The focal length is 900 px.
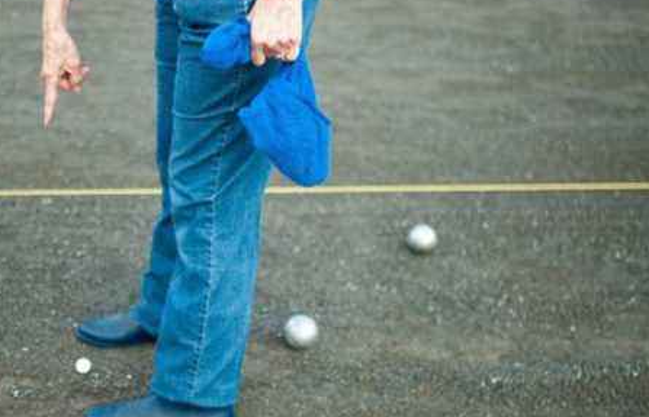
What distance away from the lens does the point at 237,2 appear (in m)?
2.18

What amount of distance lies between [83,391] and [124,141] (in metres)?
1.86

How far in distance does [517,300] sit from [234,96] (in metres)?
1.82

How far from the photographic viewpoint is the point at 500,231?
411 cm

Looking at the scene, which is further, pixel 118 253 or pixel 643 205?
pixel 643 205

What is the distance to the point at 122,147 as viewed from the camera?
4.43m

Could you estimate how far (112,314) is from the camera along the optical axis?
10.8 feet

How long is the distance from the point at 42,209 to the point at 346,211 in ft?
4.46

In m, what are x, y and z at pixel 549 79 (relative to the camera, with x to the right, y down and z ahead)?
(1.40, -0.81, 5.80)

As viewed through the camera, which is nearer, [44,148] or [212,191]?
[212,191]

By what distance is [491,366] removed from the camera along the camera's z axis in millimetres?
3261

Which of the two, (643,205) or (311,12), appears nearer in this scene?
(311,12)

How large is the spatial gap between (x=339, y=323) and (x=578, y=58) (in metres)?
3.50

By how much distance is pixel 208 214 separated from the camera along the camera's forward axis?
241 cm

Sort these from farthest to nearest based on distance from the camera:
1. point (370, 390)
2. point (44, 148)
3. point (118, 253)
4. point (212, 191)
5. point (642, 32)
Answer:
1. point (642, 32)
2. point (44, 148)
3. point (118, 253)
4. point (370, 390)
5. point (212, 191)

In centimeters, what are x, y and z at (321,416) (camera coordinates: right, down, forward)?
(-1, 67, 292)

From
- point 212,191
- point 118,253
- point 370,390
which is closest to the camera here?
point 212,191

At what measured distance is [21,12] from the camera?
5.90m

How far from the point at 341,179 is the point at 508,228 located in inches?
32.1

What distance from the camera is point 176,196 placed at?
2442mm

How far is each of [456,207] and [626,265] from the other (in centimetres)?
77

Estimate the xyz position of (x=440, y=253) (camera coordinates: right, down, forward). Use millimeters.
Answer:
(492, 193, 3908)

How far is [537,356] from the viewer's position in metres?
3.35
